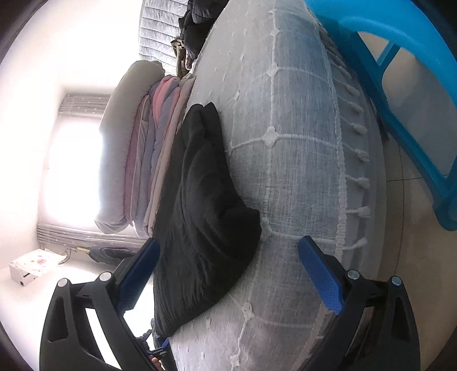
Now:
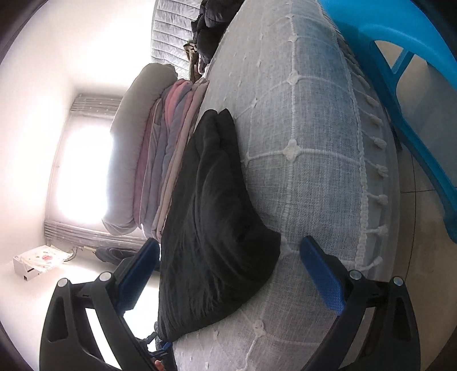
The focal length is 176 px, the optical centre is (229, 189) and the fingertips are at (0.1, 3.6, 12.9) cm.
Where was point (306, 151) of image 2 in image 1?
[283, 137]
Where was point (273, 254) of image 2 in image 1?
[254, 232]
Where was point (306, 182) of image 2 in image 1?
[284, 165]
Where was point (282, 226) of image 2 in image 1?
[265, 208]
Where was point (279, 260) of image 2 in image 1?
[262, 241]
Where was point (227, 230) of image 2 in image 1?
[209, 208]
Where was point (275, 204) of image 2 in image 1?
[256, 188]
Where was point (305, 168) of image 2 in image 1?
[283, 152]
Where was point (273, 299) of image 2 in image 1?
[259, 280]
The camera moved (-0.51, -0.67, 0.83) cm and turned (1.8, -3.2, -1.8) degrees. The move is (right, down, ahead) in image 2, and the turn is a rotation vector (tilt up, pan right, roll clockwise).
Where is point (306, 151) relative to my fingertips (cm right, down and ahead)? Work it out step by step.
In image 1: (283, 137)
Lens distortion: too large to triangulate
Estimated depth ≈ 11.6 cm
Right of the camera ≈ 5.5 cm
Down from the camera ≈ -2.7 cm
Offset = (right, down, depth) - fingertips = (5.5, -2.7, 11.6) - (0.1, 3.6, 12.9) = (5.4, -6.3, -1.3) cm
If I closed now, would that point be between the fingertips? no
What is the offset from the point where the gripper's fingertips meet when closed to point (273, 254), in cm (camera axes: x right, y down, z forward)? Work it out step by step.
In image 1: (254, 232)
Lens distortion: too large to triangulate
Estimated depth ≈ 11.9 cm
Right of the camera ≈ 3.2 cm
Down from the camera ≈ 4.7 cm
Offset = (right, down, depth) - fingertips = (3.2, 4.7, 11.9) - (0.1, 3.6, 12.9) = (3.1, 1.1, -1.0) cm
If I closed now, would that point be between the fingertips? maybe
